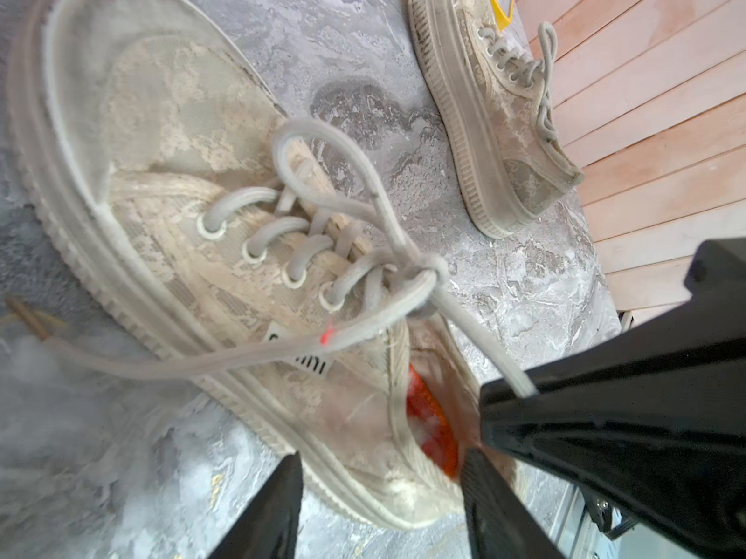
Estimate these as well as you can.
The approach depth from the fingertips to the shoe at [489, 86] is about 23.5 centimeters.
Relative to the camera, the shoelace at [510, 55] sits at a depth of 26.6 centimeters.
The horizontal and vertical correction to target the shoe at [489, 86] is 8.7 centimeters right and 10.9 centimeters up.
